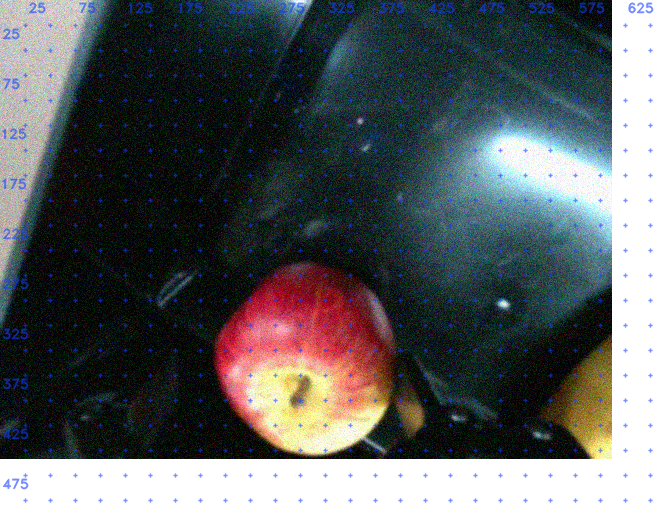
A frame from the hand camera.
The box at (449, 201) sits 16.9 centimeters from the camera.
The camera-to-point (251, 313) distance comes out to 14.0 centimeters.
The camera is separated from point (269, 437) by 14.0 centimeters.
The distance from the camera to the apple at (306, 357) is 12.8 centimeters.
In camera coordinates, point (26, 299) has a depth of 10.7 centimeters.
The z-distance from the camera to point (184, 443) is 16.7 centimeters.
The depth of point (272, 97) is 16.9 centimeters.
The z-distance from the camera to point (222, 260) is 19.8 centimeters.
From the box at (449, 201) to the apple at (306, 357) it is 9.6 centimeters.
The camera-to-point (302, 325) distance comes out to 13.0 centimeters.
